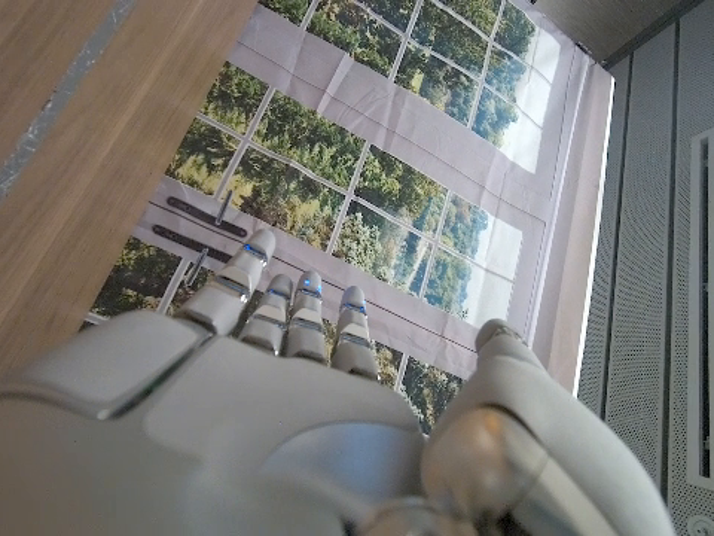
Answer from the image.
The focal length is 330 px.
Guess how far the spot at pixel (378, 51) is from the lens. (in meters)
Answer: 0.723 m, roughly.
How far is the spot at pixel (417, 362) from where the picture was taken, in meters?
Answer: Around 0.613 m.
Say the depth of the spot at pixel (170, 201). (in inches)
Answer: Approximately 20.6 in.
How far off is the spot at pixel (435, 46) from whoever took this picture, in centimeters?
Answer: Its depth is about 77.4 cm.
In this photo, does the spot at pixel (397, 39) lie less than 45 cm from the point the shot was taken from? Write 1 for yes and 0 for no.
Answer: 0
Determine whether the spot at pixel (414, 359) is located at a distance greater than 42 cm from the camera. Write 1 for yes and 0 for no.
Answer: 1
